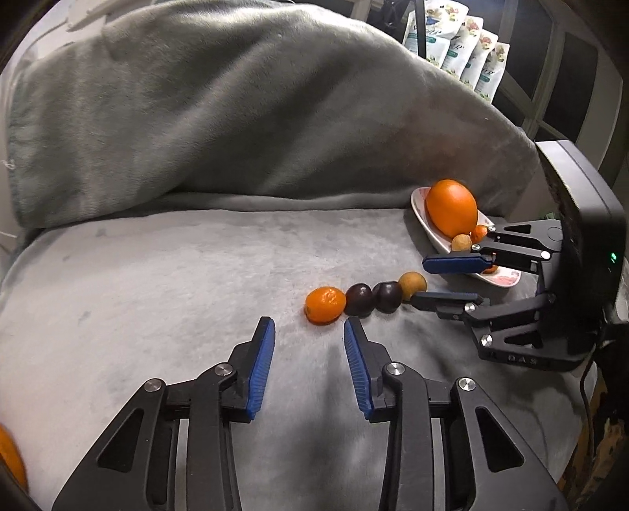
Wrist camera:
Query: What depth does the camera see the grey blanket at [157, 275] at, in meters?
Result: 0.156 meters
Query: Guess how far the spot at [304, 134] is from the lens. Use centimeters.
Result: 20.7 centimeters
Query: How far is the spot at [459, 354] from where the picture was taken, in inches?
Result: 6.4 inches
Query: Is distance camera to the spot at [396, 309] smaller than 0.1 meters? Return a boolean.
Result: false
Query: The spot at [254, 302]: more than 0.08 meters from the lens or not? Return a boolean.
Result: true
